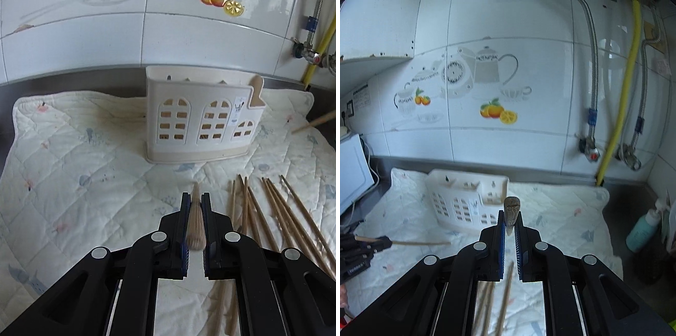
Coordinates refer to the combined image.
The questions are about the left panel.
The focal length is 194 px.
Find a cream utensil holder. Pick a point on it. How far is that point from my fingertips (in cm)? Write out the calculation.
Where the fingertips would meet: at (196, 200), depth: about 13.1 cm
Cream utensil holder: at (201, 122), depth: about 27.9 cm
Ahead = object depth - fingertip depth = 27.9 - 13.1 = 14.8 cm
Right of the fingertips: about 0.7 cm
Down from the fingertips: about -7.3 cm
Straight-line distance = sqrt(ahead^2 + right^2 + down^2) = sqrt(14.8^2 + 0.7^2 + (-7.3)^2) = 16.5 cm
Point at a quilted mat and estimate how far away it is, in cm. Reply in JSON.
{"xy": [85, 173], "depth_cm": 26.7}
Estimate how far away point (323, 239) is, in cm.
23.2
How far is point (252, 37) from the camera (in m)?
0.37
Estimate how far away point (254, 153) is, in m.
0.37
